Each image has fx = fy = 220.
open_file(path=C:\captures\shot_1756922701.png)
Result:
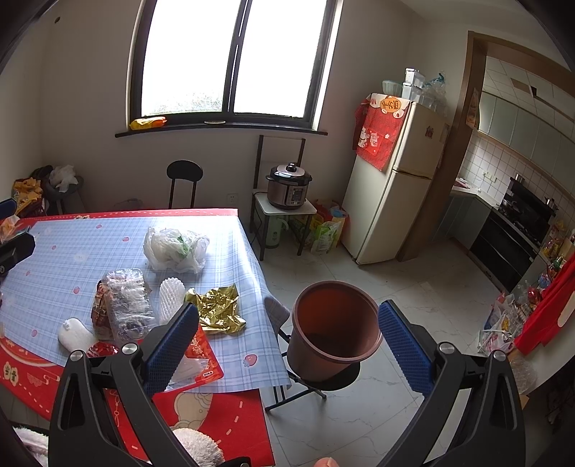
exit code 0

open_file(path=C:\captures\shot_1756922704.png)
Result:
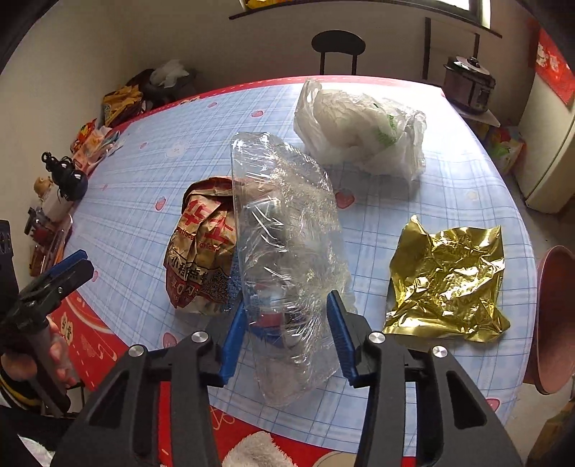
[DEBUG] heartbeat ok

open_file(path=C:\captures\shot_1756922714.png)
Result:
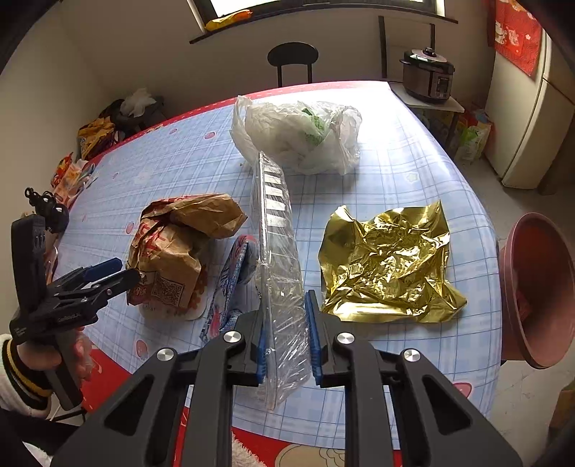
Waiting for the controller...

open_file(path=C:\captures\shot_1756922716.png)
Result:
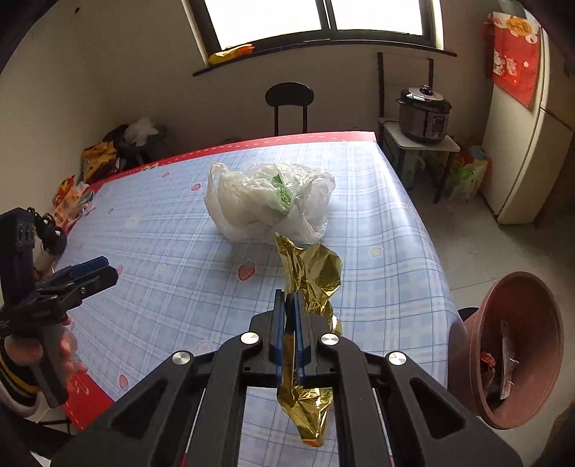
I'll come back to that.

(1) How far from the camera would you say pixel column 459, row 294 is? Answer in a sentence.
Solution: I'd say 2.7 ft.
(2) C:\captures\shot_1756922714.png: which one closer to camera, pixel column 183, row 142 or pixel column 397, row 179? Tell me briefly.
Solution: Should be pixel column 397, row 179.
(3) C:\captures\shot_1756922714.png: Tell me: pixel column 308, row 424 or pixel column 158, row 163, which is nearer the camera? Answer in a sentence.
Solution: Pixel column 308, row 424 is closest.
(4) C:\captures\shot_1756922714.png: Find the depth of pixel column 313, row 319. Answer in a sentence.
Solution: It's about 0.3 ft away.
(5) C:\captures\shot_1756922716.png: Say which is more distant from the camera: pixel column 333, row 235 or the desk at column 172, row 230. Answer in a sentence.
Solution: The desk at column 172, row 230 is further.
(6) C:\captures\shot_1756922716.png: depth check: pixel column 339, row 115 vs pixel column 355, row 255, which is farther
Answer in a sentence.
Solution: I think pixel column 339, row 115.
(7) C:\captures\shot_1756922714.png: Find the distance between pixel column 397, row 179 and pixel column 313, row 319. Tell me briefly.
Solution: Around 0.8 ft, point to point.
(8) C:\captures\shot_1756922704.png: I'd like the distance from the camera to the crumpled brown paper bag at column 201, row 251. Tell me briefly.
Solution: 0.6 ft.
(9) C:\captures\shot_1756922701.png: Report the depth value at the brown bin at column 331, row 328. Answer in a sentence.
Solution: The depth is 2.3 ft.
